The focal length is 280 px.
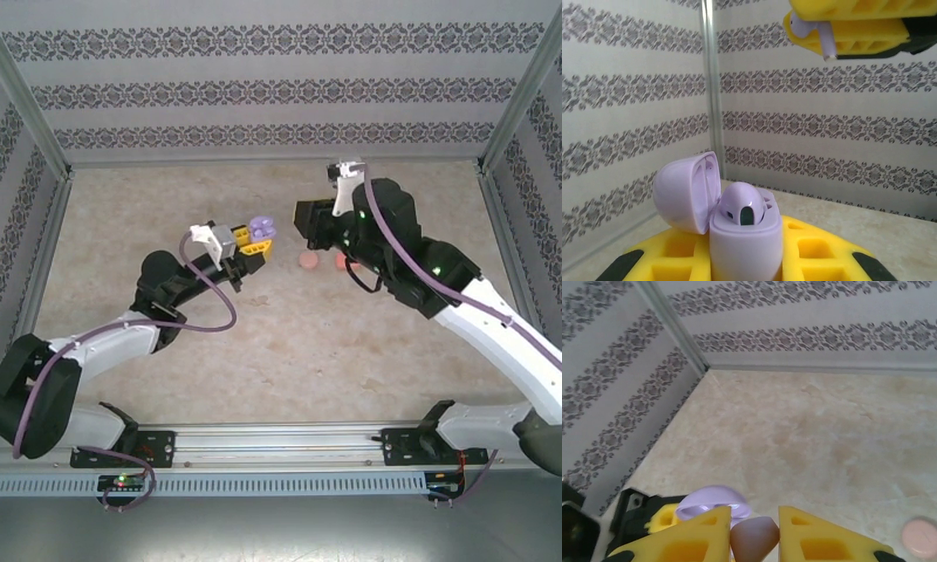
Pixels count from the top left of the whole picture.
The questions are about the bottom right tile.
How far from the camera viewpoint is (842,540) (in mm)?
69

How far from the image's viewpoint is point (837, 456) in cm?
52.2

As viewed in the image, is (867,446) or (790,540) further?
(867,446)

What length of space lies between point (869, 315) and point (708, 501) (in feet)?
1.727

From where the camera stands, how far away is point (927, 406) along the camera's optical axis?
1.671ft

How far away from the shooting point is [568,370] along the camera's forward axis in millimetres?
631

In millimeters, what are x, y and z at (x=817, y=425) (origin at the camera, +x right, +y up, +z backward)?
(141, -8, -584)

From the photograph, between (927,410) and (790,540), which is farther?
(927,410)

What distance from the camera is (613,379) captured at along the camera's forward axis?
718 millimetres

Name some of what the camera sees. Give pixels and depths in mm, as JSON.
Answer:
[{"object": "tiny pale-purple stemmed earbud", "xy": [753, 539], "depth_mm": 90}]

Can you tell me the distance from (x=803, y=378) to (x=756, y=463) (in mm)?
251

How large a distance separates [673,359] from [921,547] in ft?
2.511

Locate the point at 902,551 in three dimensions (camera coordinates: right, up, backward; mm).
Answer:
(213, -182, -388)

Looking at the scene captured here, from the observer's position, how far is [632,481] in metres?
0.705

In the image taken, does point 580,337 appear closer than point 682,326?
Yes

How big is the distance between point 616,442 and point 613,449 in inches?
0.71

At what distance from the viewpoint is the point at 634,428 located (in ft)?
2.579

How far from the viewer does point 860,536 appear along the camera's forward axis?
0.071m
